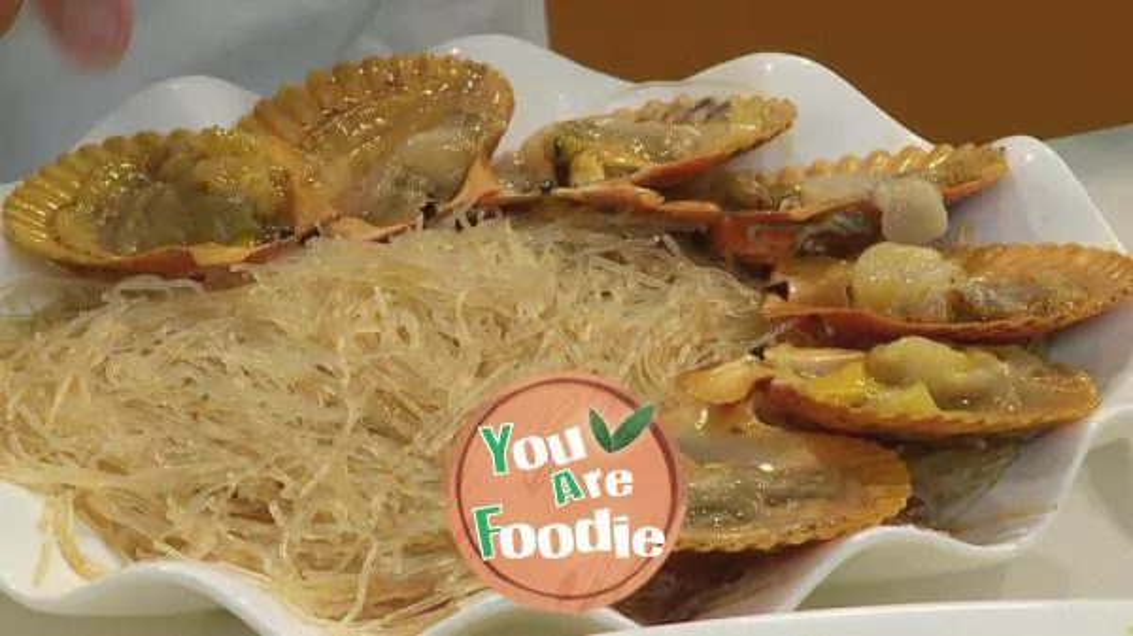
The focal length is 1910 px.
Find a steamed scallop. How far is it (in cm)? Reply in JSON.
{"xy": [916, 389], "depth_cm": 35.8}
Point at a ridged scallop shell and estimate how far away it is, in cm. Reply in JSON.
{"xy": [879, 421], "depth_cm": 35.3}
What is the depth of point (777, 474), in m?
0.353
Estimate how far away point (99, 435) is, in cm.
36.7
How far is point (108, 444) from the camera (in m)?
0.363
